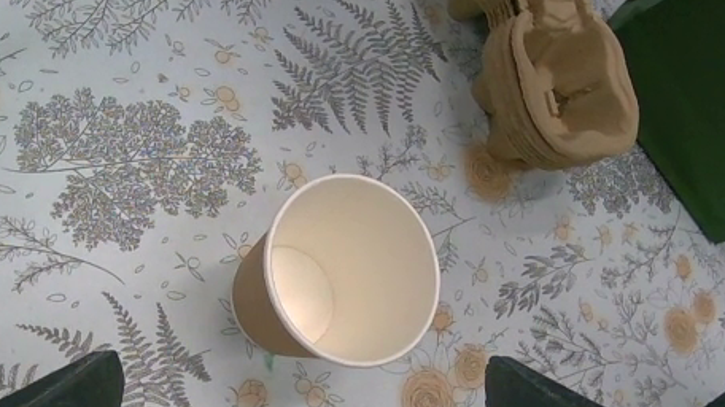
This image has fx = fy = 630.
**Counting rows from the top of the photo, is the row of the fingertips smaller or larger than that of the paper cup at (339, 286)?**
The row number is larger for the fingertips.

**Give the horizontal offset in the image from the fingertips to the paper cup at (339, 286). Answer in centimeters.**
It's 1.9 centimeters right.

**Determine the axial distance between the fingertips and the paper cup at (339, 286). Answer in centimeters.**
Approx. 15.5 centimeters.

